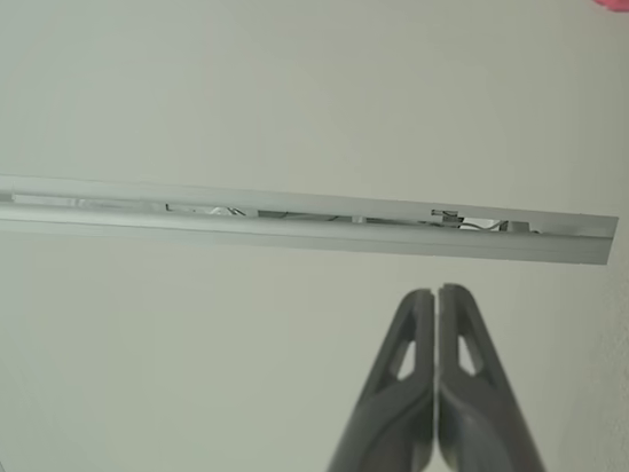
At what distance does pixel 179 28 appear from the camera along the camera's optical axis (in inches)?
27.62

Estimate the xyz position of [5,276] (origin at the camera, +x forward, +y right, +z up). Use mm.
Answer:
(904, -435, -60)

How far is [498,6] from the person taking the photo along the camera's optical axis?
607 millimetres

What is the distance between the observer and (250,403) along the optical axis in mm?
920

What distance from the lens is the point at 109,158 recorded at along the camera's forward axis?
0.795 m

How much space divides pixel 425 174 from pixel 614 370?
1.311 ft

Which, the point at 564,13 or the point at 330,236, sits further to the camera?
the point at 330,236

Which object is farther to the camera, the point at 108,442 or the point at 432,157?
the point at 108,442

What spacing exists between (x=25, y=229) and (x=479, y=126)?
0.630m

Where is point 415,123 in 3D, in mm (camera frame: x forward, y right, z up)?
(689, 123, 139)

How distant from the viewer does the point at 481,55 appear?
2.082 ft

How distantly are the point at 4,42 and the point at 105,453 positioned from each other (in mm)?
647

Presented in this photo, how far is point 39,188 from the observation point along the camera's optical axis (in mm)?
833

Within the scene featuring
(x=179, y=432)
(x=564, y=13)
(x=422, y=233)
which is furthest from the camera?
(x=179, y=432)

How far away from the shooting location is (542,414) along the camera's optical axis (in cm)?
81.3

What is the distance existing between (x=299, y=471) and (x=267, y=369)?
0.698 ft

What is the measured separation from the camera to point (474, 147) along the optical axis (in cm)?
68.4

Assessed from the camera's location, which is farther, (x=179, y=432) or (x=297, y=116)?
(x=179, y=432)

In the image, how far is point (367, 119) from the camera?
70.0 centimetres

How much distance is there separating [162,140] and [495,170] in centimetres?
42.4

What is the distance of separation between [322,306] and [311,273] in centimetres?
5.4

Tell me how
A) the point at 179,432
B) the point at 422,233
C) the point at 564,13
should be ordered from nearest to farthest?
the point at 564,13
the point at 422,233
the point at 179,432

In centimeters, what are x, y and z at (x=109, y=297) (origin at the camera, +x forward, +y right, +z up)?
(88.3, -28.9, -9.0)
